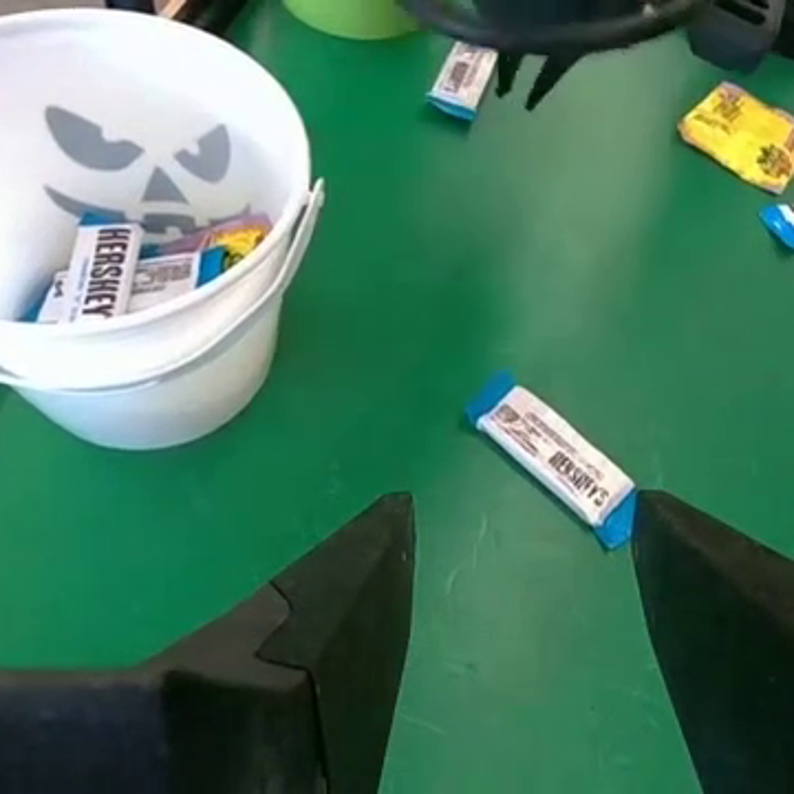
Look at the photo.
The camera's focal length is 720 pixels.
### A hand reaching in from which edge of the photo is less likely to knock the white bucket @ x=54, y=113, right or left?
right

### If the image were rotated a full 360 degrees, which side would the white bucket @ x=54, y=113 be on, left or right?
left

